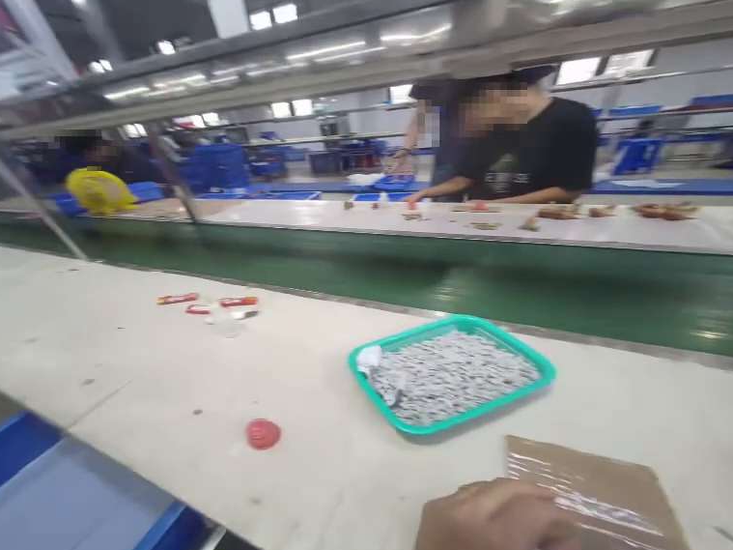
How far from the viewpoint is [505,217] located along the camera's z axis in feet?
3.221

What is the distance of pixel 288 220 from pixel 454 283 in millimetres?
795

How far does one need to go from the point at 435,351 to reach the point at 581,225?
769 millimetres

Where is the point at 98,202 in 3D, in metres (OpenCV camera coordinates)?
(-1.392, -0.505, 1.443)

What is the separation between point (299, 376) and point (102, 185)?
5.882 ft

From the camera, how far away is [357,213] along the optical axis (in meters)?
1.247

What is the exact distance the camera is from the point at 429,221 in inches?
41.09

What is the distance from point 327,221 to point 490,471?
1.184 metres

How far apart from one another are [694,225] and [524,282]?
1.482 feet

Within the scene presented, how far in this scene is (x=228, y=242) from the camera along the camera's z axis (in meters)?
1.173

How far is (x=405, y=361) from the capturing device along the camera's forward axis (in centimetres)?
40.7

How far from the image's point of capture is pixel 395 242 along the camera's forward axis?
1196 millimetres

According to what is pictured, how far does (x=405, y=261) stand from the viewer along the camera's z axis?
102.4cm

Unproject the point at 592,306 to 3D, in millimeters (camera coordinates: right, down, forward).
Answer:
(958, 184, 1406)

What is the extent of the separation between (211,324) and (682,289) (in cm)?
197.6

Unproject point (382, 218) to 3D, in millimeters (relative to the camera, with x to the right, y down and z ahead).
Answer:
(56, -283, 1180)

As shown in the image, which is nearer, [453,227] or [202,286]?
[202,286]

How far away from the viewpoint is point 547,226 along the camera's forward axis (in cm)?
91.2

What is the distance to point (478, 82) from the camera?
1.114 m
